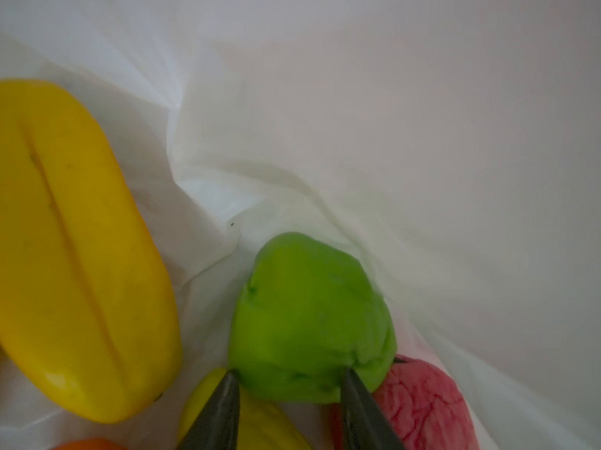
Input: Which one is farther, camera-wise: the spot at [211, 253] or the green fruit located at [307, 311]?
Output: spot at [211, 253]
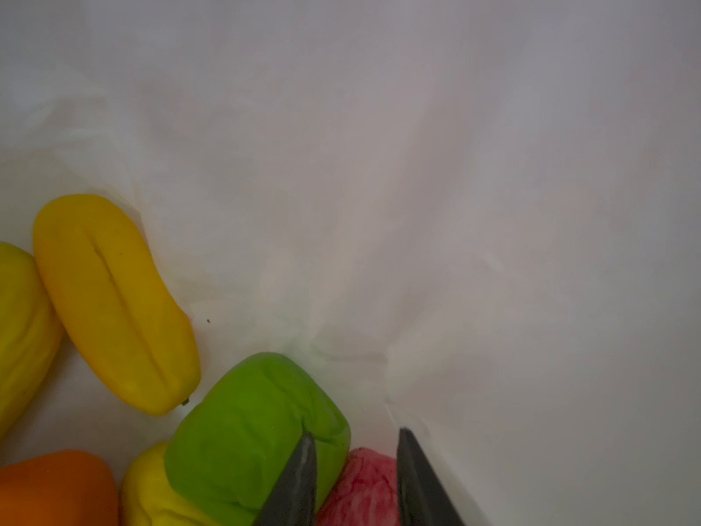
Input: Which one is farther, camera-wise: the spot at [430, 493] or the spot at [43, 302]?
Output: spot at [43, 302]
